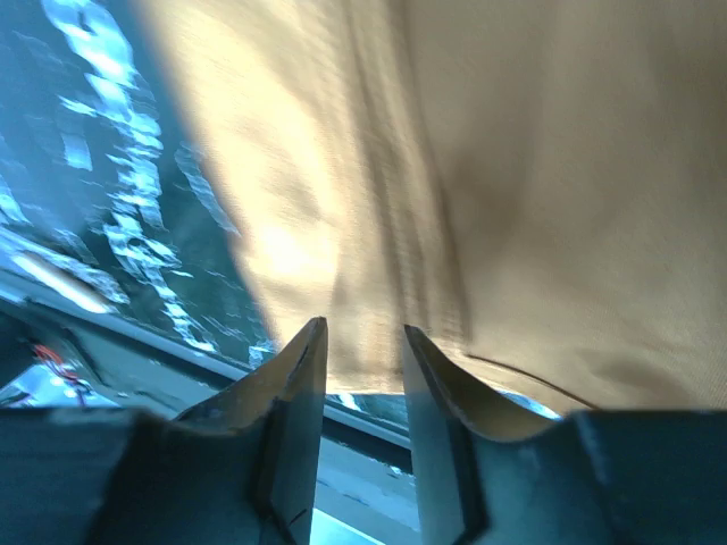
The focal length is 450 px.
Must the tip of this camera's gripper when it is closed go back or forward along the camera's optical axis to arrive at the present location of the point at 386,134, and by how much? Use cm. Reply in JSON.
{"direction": "back", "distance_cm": 3.3}

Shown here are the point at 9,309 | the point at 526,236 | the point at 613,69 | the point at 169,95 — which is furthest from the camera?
the point at 9,309

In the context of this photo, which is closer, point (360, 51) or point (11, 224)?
point (360, 51)

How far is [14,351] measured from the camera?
0.406m

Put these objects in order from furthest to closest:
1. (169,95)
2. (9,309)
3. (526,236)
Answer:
(9,309) > (169,95) > (526,236)

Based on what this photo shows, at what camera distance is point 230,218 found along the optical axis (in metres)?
0.176

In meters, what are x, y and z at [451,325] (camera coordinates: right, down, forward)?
(0.029, 0.017, 0.154)

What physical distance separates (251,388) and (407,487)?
0.197 meters

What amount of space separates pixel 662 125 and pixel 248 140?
10.9 cm

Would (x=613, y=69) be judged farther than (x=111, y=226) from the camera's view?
No

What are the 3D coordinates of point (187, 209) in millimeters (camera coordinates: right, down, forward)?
(-77, -29, 190)

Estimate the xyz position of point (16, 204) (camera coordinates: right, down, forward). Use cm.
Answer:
(-21.7, -4.5, 27.2)

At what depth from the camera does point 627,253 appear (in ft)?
0.366

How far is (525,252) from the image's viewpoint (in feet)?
0.405

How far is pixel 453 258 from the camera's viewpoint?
0.134 meters

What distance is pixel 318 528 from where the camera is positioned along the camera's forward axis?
0.386 metres

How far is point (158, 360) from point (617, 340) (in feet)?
0.985

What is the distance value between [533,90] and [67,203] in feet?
0.804

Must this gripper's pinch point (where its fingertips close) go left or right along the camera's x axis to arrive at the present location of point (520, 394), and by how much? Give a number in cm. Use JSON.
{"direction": "right", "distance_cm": 5.8}

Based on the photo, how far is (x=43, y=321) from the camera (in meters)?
0.385

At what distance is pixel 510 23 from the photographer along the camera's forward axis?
0.093 metres

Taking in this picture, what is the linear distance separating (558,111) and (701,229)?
0.139 ft

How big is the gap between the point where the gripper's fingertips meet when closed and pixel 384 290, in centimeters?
1.7

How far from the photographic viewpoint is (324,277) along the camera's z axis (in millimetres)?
160

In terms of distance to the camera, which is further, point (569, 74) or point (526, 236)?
point (526, 236)

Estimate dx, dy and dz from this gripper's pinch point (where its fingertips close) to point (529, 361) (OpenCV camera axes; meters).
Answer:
(0.056, 0.009, 0.000)

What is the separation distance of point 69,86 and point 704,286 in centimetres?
22.7
